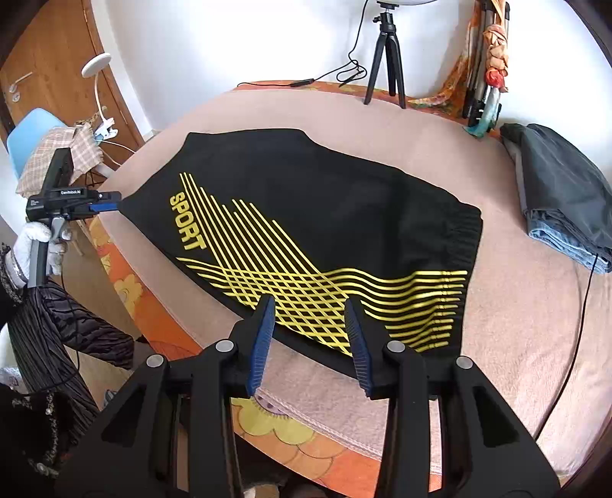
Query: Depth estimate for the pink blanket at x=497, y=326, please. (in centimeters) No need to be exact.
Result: Close to 17 cm.
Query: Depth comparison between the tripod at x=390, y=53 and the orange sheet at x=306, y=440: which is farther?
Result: The tripod, it's more distant.
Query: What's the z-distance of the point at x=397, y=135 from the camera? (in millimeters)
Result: Around 335 mm.
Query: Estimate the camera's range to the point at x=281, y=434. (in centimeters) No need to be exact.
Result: Roughly 14 cm from the viewpoint.
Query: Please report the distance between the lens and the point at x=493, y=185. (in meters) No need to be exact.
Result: Its depth is about 0.27 m.
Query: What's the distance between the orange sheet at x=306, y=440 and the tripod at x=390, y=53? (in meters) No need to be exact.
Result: 0.56 m or so.
